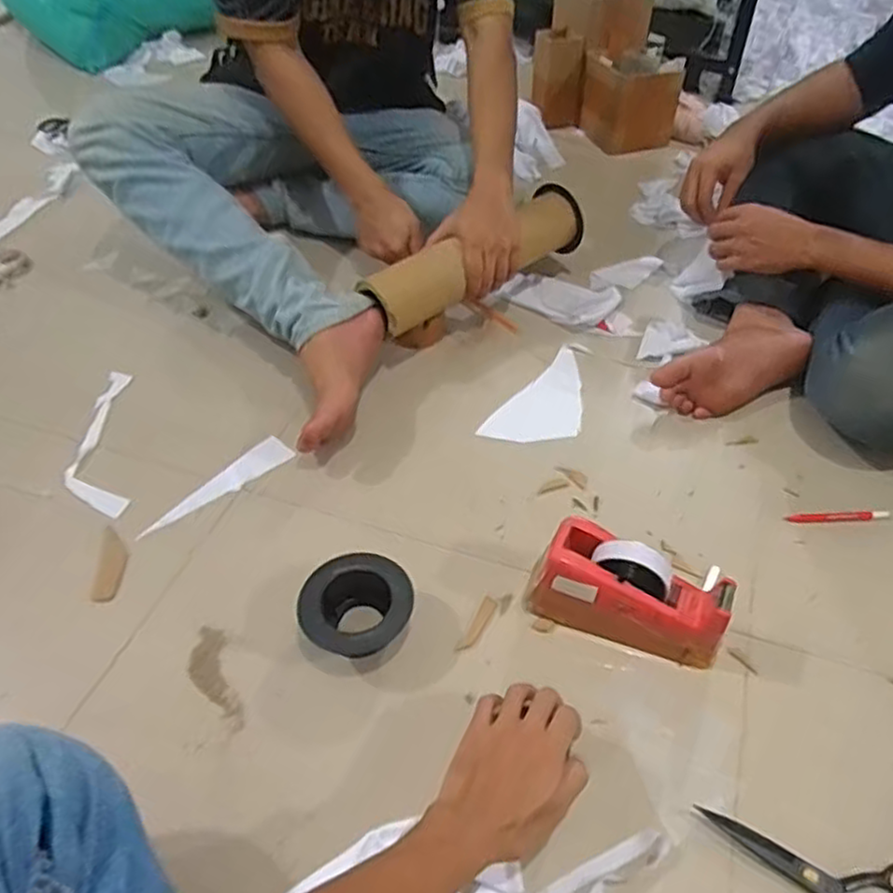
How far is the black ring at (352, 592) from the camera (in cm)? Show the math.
Edges: (296, 605), (413, 605)
True size: about 11.6 cm
Size in pixels = 413 - 296 = 117 px
Focal length: about 700 px
Distance from the camera = focal length * true size / size in pixels = 700 * 11.6 / 117 = 69.4 cm
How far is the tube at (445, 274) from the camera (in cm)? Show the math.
Edges: (381, 309), (578, 205)
True size: about 31.9 cm
Size in pixels = sqrt((578 - 381)^2 + (309 - 205)^2) = 223 px
Distance from the camera = focal length * true size / size in pixels = 700 * 31.9 / 223 = 100.1 cm
